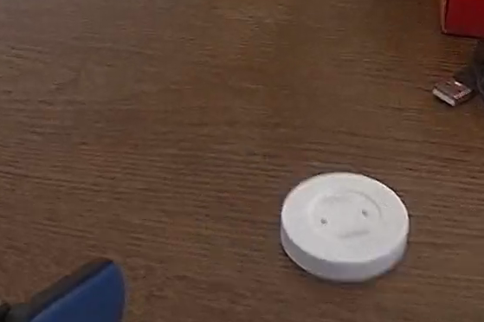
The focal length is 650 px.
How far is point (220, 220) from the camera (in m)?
0.212
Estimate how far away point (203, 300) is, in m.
0.184
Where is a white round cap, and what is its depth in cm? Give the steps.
Location: (345, 226)
Edges: (280, 227), (409, 227)
Size in pixels = 409 − 280 = 129 px
True size ≈ 4.1 cm
Distance from the camera = focal length × true size / size in pixels = 650 × 4.1 / 129 = 20.7 cm
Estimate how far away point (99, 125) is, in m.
0.251
